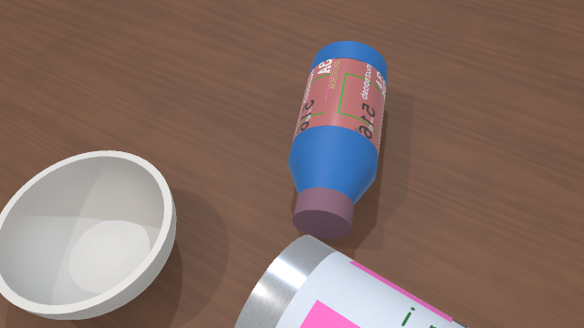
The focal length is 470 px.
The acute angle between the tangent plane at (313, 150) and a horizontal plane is 35°.
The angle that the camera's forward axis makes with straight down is 36°.
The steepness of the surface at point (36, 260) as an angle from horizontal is 55°.
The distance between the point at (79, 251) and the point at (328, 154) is 0.150 meters.
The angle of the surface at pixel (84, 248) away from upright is 90°.
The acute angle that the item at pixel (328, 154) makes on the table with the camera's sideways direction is 79°.
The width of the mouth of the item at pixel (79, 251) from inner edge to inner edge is 0.082 meters.
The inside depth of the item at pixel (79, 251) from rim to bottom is 0.036 meters.
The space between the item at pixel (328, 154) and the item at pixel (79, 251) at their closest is 0.059 meters.
